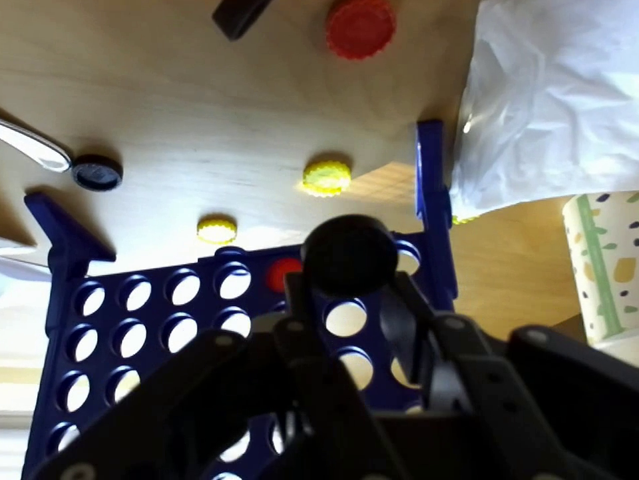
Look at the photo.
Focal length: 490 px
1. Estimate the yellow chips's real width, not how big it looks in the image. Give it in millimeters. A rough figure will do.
Approx. 32mm
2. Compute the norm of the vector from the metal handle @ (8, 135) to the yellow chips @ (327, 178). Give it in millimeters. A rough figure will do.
Approx. 193mm
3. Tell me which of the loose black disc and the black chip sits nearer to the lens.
The black chip
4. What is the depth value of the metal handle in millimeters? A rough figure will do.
Approx. 282mm
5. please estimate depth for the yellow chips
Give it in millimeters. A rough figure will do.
Approx. 320mm
